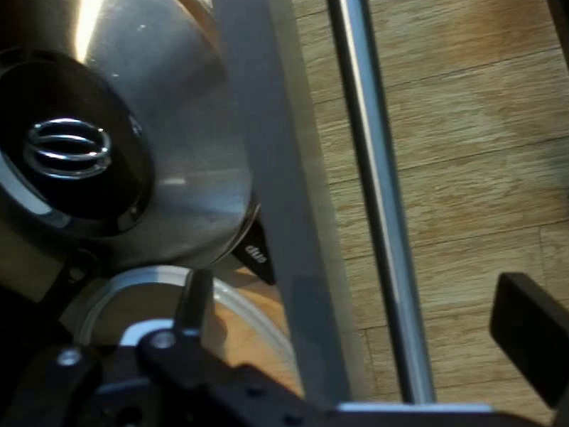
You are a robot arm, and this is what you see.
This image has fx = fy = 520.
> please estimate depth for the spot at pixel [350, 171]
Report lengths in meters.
Approx. 0.886 m.
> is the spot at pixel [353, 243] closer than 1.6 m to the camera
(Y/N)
Y.
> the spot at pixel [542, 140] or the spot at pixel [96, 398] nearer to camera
The spot at pixel [96, 398].
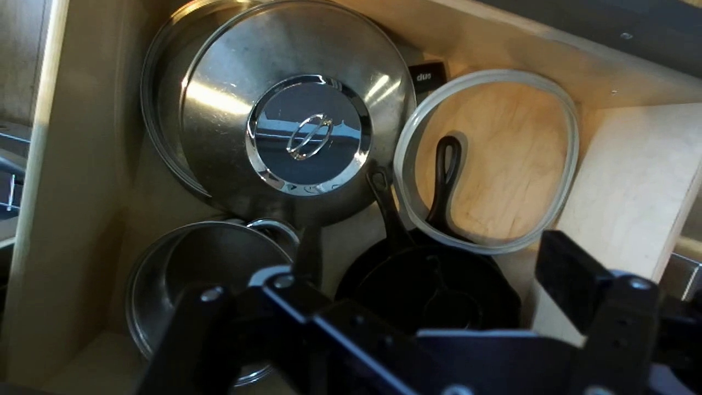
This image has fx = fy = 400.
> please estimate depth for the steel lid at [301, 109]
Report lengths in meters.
Approx. 0.298 m.
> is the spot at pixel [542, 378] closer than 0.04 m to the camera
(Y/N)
N.
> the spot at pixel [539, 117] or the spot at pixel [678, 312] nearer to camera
The spot at pixel [678, 312].
